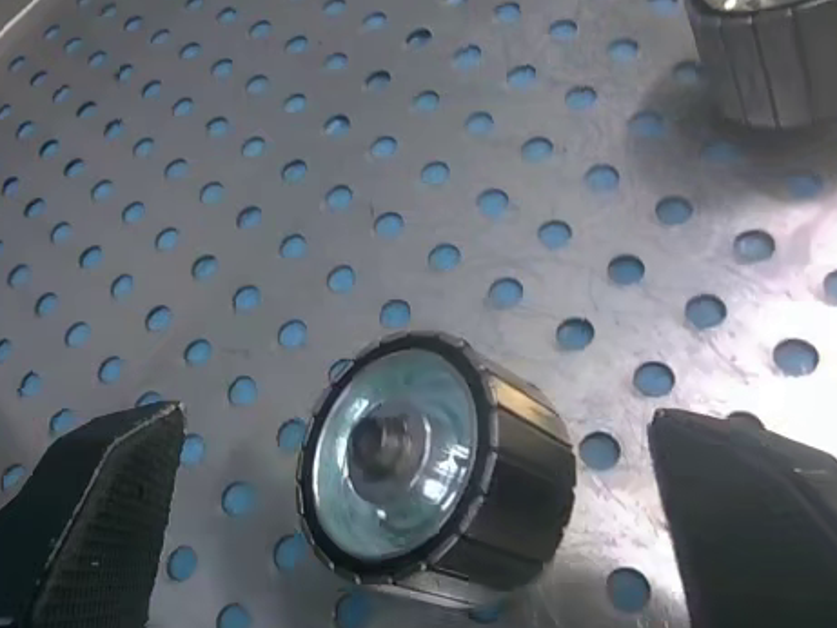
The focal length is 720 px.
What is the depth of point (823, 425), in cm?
10.7
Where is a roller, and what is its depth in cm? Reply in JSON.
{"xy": [434, 467], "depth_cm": 9.3}
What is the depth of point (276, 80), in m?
0.183
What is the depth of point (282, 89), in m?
0.180
